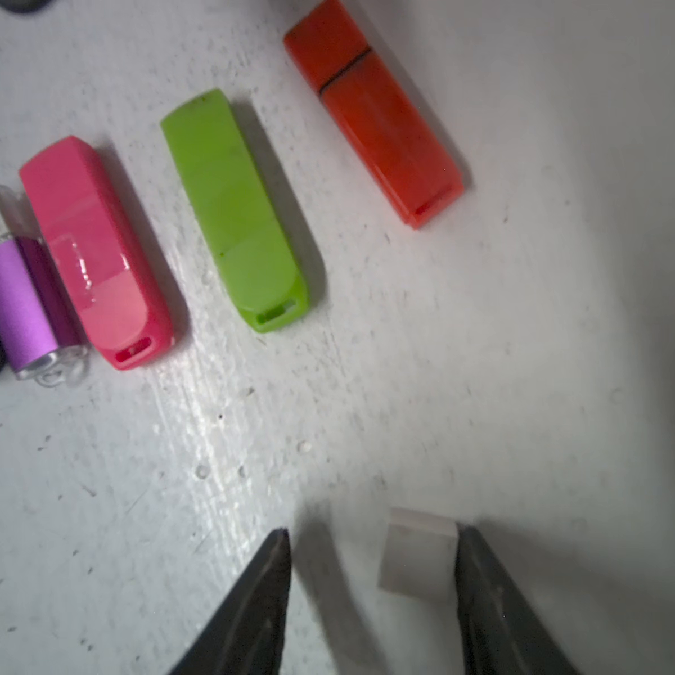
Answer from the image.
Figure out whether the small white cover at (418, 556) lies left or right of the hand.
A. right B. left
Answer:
A
